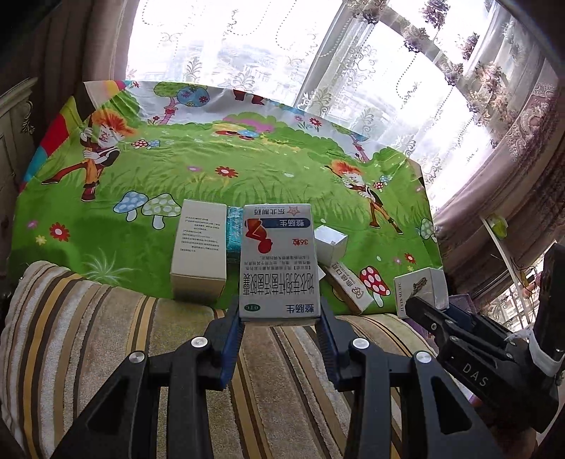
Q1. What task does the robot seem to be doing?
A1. It seems to be picking up and moving small boxes.

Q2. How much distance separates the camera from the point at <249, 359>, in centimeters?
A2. ~14.1 centimeters

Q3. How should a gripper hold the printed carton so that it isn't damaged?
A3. Gently, without crushing its sides

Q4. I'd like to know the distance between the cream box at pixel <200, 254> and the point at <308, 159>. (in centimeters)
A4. ~41.4 centimeters

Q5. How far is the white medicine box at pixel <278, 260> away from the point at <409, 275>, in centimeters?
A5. ~13.2 centimeters

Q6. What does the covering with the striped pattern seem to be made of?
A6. Woven fabric

